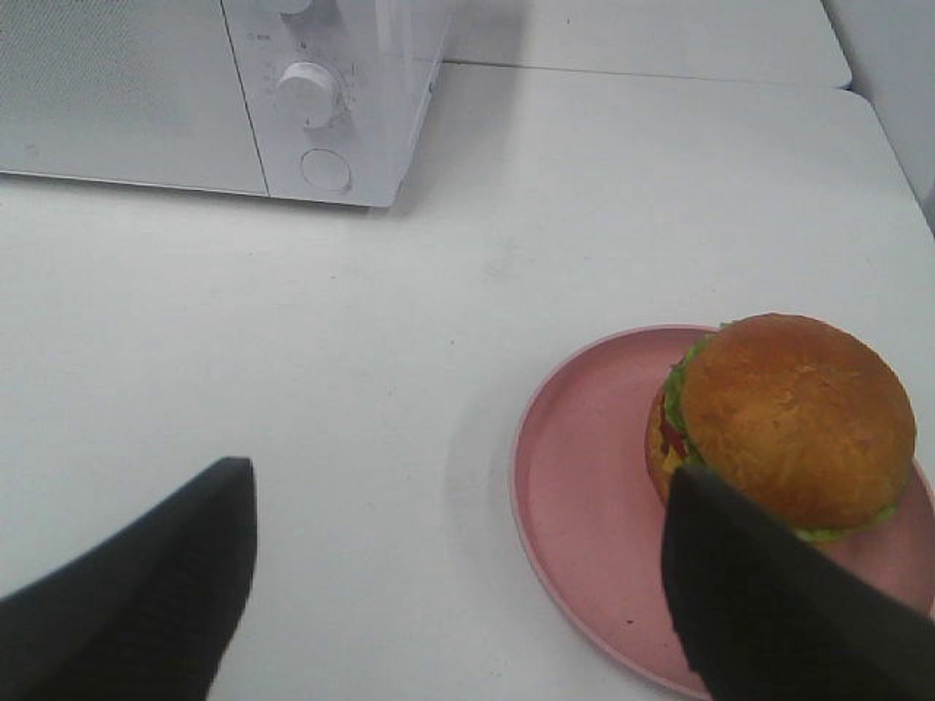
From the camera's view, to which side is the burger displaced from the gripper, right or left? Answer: Right
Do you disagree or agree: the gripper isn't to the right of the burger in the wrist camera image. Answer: Agree
